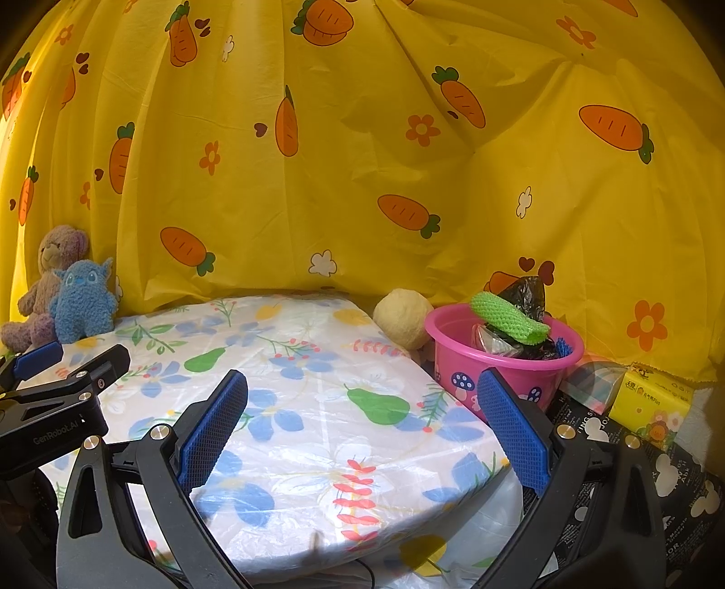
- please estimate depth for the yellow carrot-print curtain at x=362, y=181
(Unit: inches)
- 25.5 in
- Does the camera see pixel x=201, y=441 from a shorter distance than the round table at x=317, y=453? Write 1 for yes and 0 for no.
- 1
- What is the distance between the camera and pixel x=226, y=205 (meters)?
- 0.545 m
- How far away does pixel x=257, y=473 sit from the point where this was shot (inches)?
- 8.3 in
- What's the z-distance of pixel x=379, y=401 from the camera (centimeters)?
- 32.9 cm
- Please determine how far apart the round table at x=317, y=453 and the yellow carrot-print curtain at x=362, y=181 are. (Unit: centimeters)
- 59.8 cm
